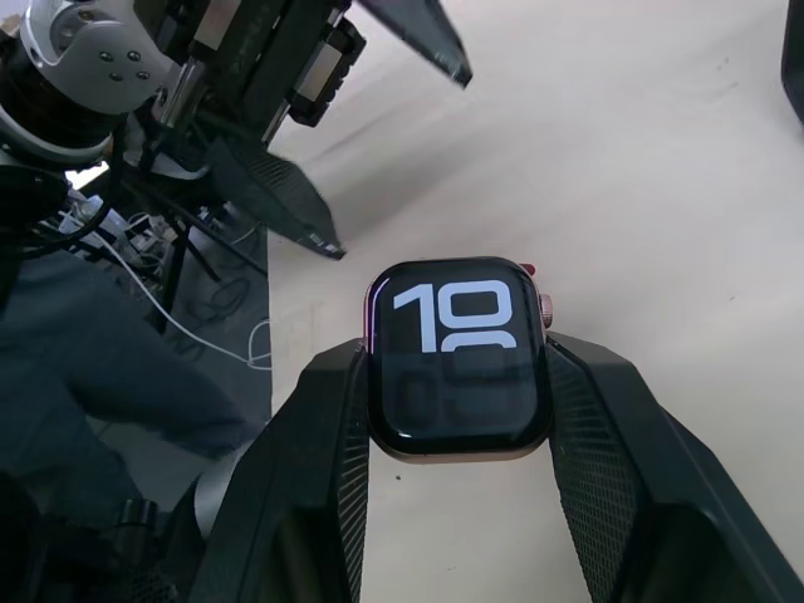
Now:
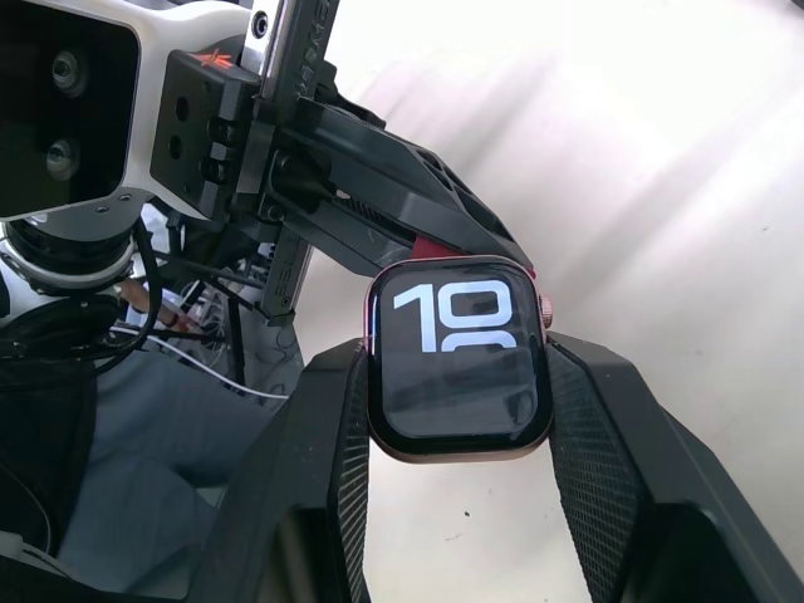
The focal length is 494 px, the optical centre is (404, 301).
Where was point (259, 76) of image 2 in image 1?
out of view
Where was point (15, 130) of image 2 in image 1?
out of view
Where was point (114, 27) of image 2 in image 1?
out of view
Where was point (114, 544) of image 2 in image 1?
out of view
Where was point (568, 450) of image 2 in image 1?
on the gripper
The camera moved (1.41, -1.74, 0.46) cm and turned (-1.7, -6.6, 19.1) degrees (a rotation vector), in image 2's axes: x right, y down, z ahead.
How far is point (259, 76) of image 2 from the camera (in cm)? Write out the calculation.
In image 1: out of view, so can't triangulate
Depth by eye ≈ 11.9 cm
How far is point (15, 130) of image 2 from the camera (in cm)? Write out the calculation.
In image 1: out of view, so can't triangulate
Depth by eye ≈ 9.8 cm
